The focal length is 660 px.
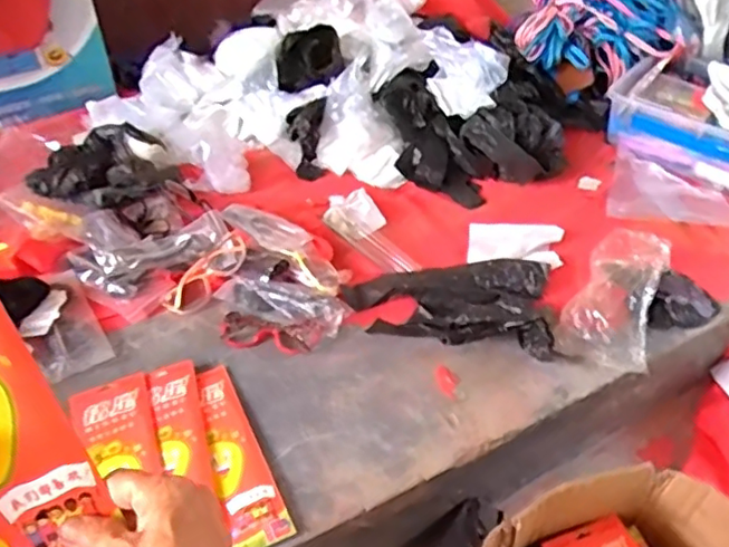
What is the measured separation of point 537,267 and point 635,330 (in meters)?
0.164

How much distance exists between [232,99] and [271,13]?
1.321ft

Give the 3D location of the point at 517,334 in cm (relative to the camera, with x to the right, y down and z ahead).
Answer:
(20.6, 8.2, 88.9)

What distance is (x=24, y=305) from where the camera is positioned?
2.873 ft

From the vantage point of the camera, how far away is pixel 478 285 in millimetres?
941

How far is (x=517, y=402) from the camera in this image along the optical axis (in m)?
0.825

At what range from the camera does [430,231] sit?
105.6 cm

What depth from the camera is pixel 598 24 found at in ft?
4.390

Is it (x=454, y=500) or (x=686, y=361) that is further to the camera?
(x=686, y=361)

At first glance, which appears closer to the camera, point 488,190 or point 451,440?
point 451,440

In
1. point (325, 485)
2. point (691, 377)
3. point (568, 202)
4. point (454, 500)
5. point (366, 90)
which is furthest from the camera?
point (366, 90)

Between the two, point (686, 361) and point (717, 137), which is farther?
point (717, 137)

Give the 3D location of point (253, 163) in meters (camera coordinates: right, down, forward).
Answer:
(-0.195, -0.195, 1.185)

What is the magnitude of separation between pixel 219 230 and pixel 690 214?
0.782 m

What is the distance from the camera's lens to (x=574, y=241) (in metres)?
1.054

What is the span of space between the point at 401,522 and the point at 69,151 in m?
0.725

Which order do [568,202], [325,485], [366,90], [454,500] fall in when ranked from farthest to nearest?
[366,90] → [568,202] → [454,500] → [325,485]

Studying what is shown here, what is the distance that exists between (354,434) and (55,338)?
38.9cm

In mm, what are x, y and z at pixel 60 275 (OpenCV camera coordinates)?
(-417, 2, 930)

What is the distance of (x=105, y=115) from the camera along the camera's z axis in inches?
51.43

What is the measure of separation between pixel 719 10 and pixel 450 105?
651 mm

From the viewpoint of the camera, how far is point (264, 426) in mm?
784

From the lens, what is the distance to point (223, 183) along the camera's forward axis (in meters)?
1.100
